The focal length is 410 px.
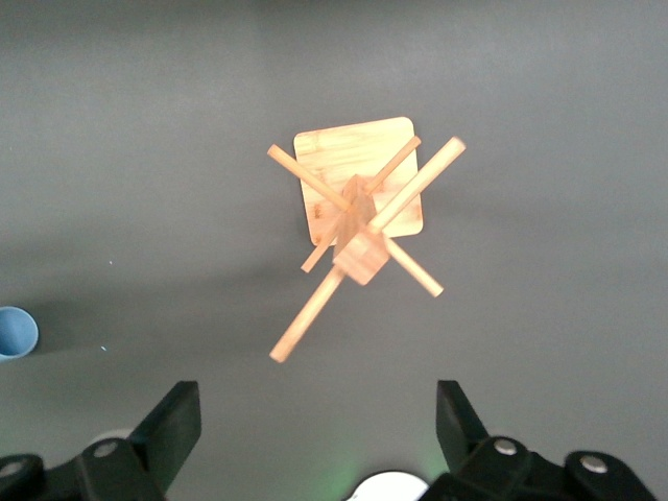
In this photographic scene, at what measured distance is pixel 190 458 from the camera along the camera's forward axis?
2.344 feet

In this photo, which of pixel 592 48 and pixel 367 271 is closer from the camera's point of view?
pixel 367 271

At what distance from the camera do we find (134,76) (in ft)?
1.778

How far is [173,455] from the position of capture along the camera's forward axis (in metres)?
0.129

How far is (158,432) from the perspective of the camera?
11.7 cm

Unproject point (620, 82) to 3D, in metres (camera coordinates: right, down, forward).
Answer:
(0.372, -0.222, 0.526)

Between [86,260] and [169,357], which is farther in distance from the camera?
[169,357]

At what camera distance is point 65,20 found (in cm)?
52.6

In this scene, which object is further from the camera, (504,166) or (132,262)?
(132,262)

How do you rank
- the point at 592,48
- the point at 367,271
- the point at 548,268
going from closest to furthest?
the point at 367,271, the point at 592,48, the point at 548,268

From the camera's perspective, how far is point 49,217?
600mm

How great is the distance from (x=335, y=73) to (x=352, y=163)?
0.391 ft

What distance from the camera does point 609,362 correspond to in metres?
0.639

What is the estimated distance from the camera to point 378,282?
61.2 centimetres

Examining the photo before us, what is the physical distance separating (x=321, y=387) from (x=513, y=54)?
563mm

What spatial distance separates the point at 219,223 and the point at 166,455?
0.498 meters

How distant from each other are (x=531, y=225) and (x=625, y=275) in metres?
0.167

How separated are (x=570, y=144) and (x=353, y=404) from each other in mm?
513

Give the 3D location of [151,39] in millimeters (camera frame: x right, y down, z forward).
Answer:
(-245, -282, 529)

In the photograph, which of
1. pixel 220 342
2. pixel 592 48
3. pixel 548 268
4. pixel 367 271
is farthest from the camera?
pixel 220 342

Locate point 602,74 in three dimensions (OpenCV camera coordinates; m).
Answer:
(0.348, -0.232, 0.524)

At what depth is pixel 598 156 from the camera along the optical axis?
0.552 m

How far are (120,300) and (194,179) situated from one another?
234 millimetres
